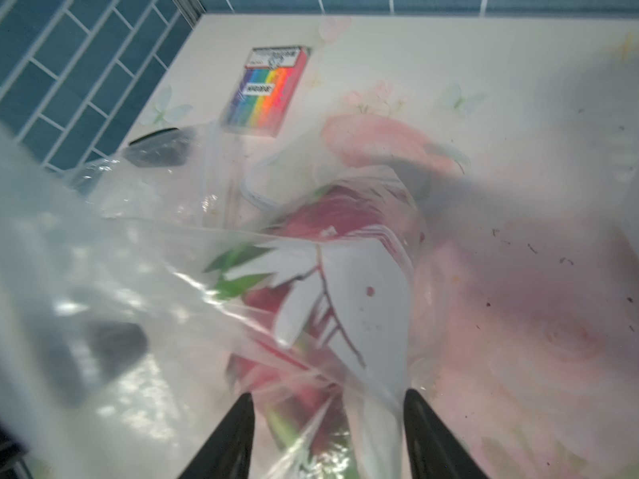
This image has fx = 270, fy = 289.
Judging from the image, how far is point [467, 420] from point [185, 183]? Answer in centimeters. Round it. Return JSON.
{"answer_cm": 43}

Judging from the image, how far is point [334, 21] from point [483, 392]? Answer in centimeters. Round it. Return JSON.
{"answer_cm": 49}

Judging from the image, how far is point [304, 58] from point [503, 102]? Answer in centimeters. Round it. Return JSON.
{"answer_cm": 27}

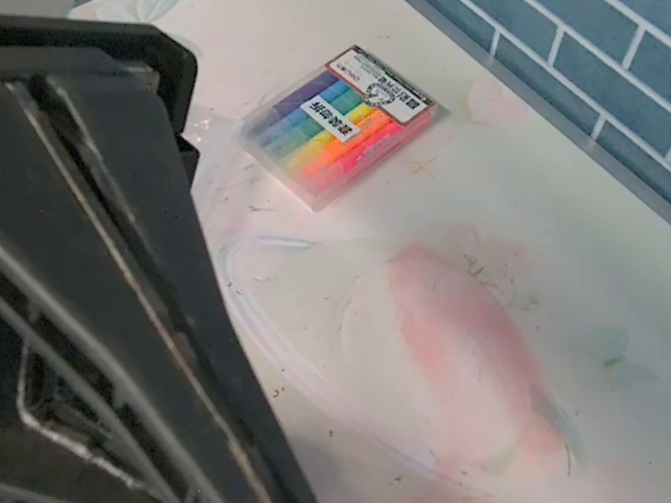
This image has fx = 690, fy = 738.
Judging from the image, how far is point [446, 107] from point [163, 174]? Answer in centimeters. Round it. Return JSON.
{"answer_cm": 52}

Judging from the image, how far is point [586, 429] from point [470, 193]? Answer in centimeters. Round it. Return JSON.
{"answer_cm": 19}

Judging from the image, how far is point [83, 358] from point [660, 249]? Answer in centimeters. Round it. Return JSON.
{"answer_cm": 51}

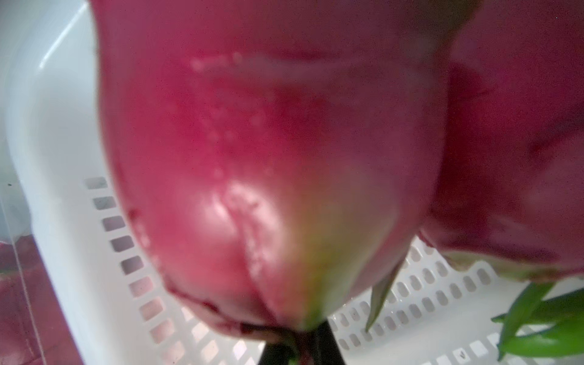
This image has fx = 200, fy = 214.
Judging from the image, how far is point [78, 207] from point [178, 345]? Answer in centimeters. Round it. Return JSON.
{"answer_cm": 7}

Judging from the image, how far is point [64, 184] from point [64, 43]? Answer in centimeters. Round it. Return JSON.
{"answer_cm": 6}

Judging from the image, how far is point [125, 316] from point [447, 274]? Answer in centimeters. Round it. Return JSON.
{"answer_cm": 18}

